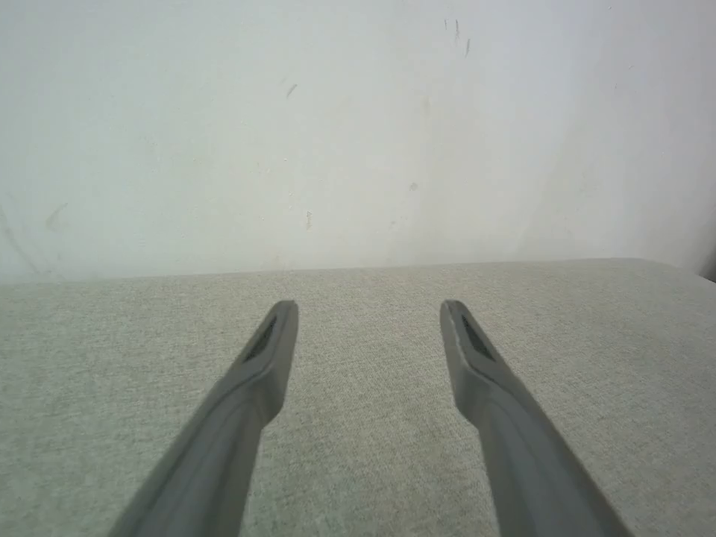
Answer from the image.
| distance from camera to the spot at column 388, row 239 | 47.8 cm. |
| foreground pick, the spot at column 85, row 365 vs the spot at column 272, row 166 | The spot at column 85, row 365. |
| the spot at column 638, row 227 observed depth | 65.7 cm. |
